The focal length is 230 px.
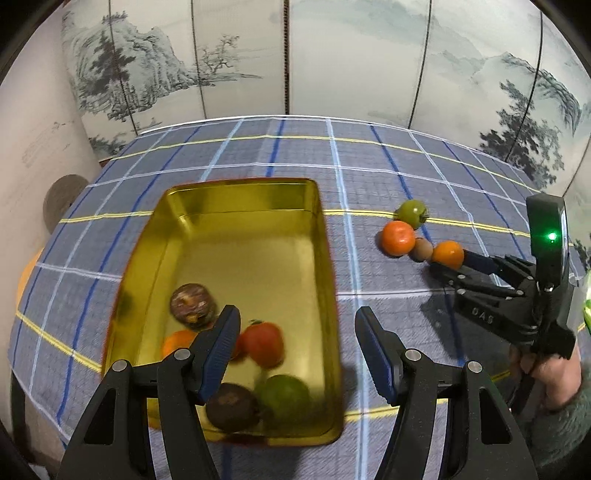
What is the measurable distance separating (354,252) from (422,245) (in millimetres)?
75

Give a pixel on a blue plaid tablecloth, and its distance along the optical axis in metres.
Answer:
[259, 155], 0.357 metres

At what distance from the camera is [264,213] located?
0.266m

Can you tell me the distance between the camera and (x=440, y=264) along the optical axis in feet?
0.655

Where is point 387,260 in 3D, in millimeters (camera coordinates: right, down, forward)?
(97, 11, 229)

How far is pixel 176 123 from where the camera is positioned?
967 millimetres

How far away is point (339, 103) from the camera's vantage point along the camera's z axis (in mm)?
719

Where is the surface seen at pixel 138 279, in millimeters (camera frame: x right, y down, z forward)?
(-149, 28, 175)

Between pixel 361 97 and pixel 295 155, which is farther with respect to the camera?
pixel 361 97

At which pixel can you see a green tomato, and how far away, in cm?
(284, 393), 12.4 cm

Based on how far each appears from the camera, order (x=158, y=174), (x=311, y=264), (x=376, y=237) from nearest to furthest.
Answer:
1. (x=311, y=264)
2. (x=376, y=237)
3. (x=158, y=174)

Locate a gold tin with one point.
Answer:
(325, 259)

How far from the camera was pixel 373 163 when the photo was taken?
35.1 cm

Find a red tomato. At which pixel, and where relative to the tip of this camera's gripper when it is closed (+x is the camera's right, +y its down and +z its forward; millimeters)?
[264,343], offset (-22, 32, 19)

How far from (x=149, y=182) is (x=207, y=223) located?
0.186 metres

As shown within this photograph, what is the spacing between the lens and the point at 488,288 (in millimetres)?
138

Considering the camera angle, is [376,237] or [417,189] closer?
[376,237]

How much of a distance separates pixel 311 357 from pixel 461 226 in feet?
0.898

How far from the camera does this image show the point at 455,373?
62 millimetres

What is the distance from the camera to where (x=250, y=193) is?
24.6 cm

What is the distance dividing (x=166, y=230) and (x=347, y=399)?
250 millimetres
